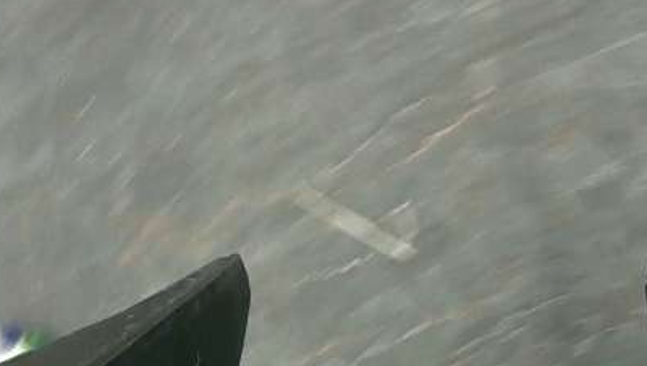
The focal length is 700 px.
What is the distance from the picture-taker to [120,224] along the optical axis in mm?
372

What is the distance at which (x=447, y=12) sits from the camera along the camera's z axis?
35.4 centimetres

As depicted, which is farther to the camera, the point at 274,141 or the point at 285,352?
the point at 274,141

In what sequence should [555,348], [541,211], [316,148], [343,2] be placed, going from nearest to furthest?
[555,348]
[541,211]
[316,148]
[343,2]

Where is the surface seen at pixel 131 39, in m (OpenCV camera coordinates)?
(-0.105, -0.080, 0.420)

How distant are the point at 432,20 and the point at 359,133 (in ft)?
0.233

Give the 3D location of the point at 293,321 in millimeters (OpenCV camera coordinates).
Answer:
(-12, 62, 319)

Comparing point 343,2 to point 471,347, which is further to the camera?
point 343,2

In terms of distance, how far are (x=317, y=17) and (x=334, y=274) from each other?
0.143 m

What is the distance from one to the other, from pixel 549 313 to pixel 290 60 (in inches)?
7.39

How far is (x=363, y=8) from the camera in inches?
14.68

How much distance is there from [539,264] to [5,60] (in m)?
0.333

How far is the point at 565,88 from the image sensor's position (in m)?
0.315

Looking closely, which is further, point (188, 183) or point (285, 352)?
point (188, 183)

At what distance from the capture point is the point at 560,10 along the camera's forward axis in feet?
1.090

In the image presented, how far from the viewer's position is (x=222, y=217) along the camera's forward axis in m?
0.353

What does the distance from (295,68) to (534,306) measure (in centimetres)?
17.6

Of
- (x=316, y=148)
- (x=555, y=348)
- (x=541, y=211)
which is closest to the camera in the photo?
(x=555, y=348)

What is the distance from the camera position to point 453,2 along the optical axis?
13.99 inches

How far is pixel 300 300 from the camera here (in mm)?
322

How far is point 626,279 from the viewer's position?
0.273 metres

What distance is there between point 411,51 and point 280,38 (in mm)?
74

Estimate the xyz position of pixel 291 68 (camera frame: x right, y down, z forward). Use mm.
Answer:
(-15, -59, 374)
